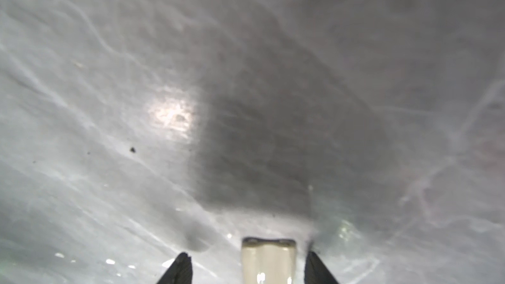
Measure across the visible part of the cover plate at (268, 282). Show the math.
Physical span ≈ 2.4 cm
Edges: (243, 280), (293, 283)
Span in pixels = √((293 - 243)² + (283 - 280)²) = 50 px
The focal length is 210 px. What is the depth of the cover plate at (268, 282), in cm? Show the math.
Depth = focal length · physical span / span in pixels = 210 · 2.4 / 50 = 10.1 cm
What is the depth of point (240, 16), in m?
0.05
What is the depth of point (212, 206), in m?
0.09
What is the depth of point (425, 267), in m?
0.10
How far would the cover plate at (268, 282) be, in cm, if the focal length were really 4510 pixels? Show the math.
Depth = focal length · physical span / span in pixels = 4510 · 2.4 / 50 = 216.5 cm
